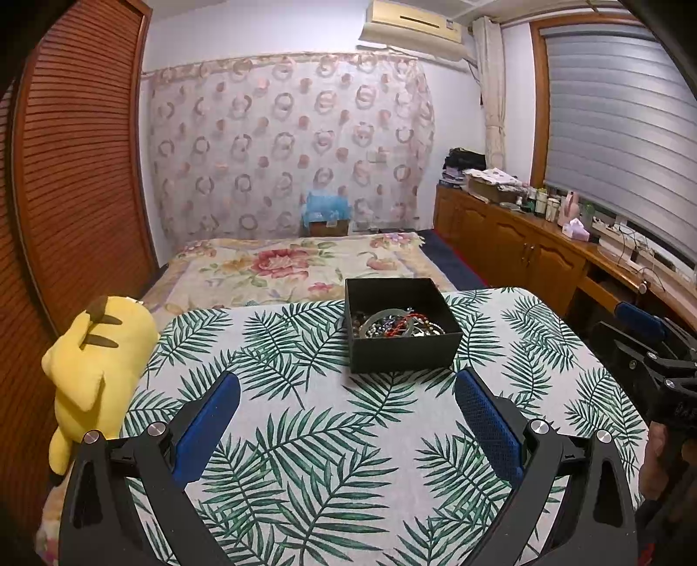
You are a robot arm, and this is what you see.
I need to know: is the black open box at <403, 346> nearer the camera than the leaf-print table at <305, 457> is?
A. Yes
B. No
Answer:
B
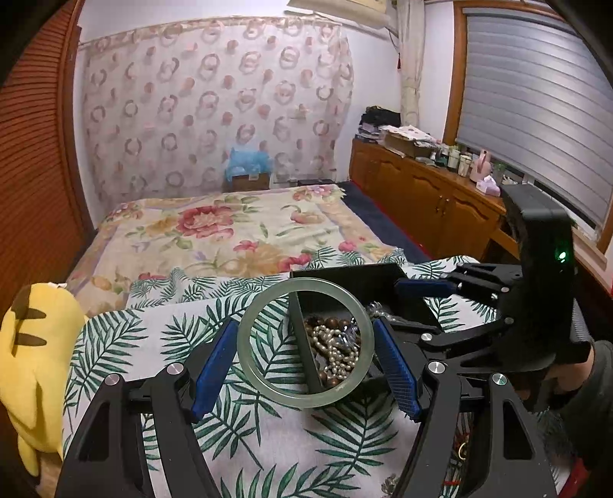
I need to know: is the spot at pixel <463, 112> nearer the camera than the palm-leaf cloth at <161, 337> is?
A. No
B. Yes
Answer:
A
